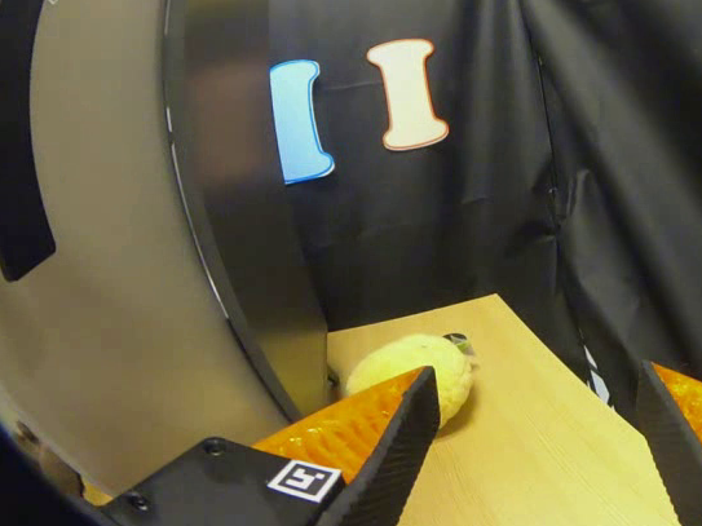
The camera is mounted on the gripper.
**Question:** Say the depth of the spot at x=616, y=153.
**Answer:** Roughly 65.6 centimetres from the viewpoint.

**Question:** Say the depth of the spot at x=613, y=376.
**Answer:** Roughly 81.5 centimetres from the viewpoint.

**Question:** Say the depth of the spot at x=497, y=3.
**Answer:** Roughly 84.1 centimetres from the viewpoint.

**Question:** Say the depth of the spot at x=384, y=78.
**Answer:** Roughly 88.1 centimetres from the viewpoint.

**Question:** Say the depth of the spot at x=701, y=31.
**Answer:** Roughly 36.7 centimetres from the viewpoint.

**Question:** Say the depth of the spot at x=622, y=483.
**Answer:** Roughly 34.4 centimetres from the viewpoint.

**Question:** Let me know the depth of the spot at x=297, y=215.
**Answer:** It's about 90.3 centimetres away.

